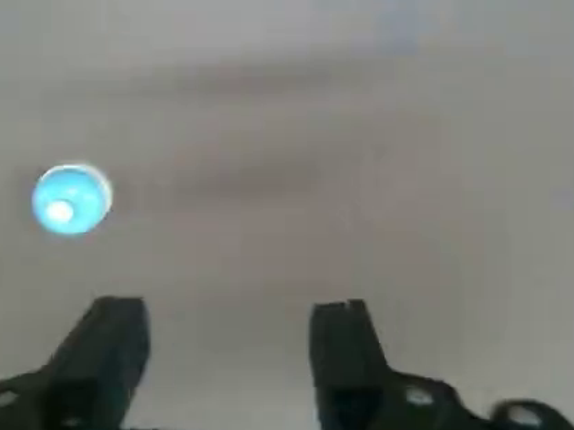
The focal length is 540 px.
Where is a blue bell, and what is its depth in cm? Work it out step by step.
Position in the image: (73, 192)
Endpoints: (32, 199), (111, 199)
Span in the image = 111 - 32 = 79 px
Real span: about 6.5 cm
Depth = focal length * real span / span in the image = 540 * 6.5 / 79 = 44.4 cm
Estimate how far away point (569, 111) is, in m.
0.473
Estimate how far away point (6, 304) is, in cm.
51.4
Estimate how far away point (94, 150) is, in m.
0.471
